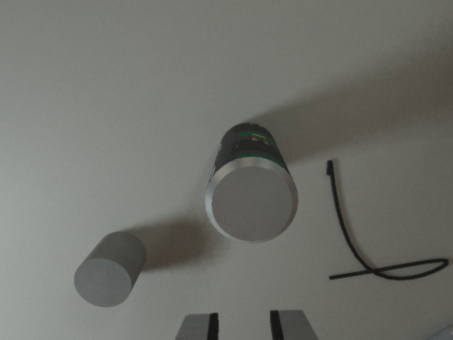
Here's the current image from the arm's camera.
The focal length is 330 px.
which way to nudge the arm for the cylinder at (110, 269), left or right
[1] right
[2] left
2
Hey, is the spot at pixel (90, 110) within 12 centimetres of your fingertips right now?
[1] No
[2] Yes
1
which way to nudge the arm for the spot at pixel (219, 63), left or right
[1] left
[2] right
1
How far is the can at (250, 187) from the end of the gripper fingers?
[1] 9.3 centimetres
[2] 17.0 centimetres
1
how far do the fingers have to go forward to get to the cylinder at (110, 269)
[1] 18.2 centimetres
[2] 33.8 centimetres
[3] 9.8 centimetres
1
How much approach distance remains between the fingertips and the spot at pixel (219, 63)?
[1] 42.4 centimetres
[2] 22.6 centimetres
2
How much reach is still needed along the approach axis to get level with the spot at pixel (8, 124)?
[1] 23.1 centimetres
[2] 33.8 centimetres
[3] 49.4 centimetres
1
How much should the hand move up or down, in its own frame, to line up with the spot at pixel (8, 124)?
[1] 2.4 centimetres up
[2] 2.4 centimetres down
1
